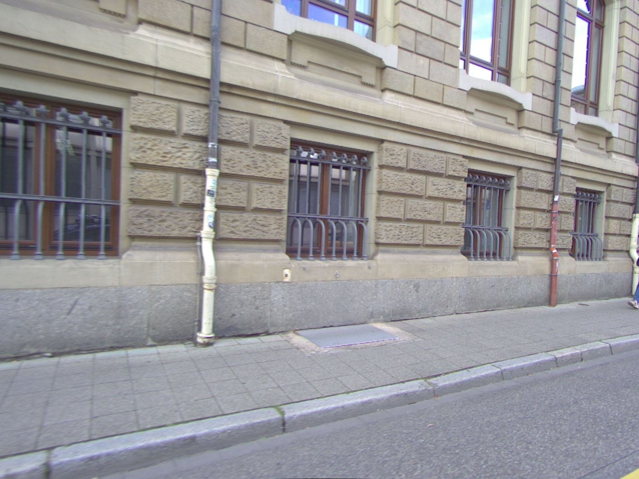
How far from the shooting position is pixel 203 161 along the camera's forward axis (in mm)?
4681

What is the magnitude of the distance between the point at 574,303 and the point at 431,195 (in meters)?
4.26

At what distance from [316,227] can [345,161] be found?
139cm

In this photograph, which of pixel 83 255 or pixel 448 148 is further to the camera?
pixel 448 148

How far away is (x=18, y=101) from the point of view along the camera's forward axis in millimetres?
4135

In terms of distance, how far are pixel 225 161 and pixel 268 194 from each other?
2.25ft

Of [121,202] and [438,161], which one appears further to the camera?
[438,161]

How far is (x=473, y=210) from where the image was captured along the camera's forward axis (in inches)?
301

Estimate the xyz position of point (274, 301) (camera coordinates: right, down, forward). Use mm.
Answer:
(-607, 800, 5235)

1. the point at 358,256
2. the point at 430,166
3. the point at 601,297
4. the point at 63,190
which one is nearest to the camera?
the point at 63,190

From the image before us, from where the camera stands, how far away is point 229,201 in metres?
4.92

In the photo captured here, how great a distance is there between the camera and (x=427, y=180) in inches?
257

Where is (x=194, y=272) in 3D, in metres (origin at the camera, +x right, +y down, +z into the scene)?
(-1.48, 0.37, 4.67)

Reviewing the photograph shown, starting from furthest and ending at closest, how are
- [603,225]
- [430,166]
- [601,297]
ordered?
[603,225]
[601,297]
[430,166]

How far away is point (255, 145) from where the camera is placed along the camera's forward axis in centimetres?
509

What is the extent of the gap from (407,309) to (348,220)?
5.64ft

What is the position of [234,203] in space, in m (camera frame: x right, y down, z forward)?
(-1.07, -0.44, 5.00)

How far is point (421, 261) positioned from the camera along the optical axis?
6.49 m

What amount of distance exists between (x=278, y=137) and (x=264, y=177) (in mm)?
529

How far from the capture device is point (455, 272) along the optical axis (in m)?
6.88

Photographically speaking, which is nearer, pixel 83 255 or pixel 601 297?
pixel 83 255

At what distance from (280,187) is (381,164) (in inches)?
70.6

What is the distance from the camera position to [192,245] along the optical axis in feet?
15.6
